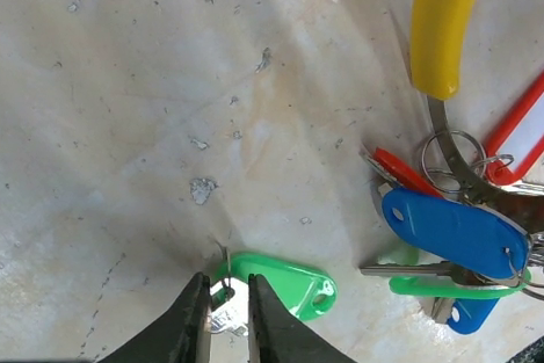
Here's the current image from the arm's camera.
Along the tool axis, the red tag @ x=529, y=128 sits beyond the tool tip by 5.4 centimeters.
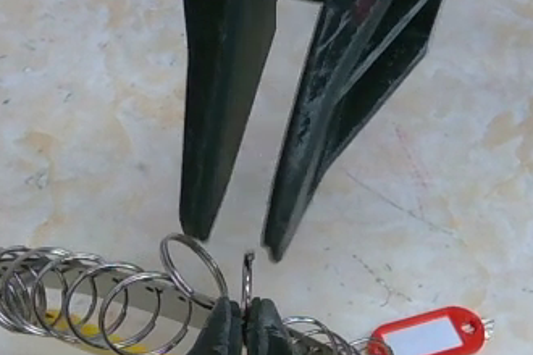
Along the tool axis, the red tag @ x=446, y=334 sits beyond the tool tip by 5.4 centimeters.
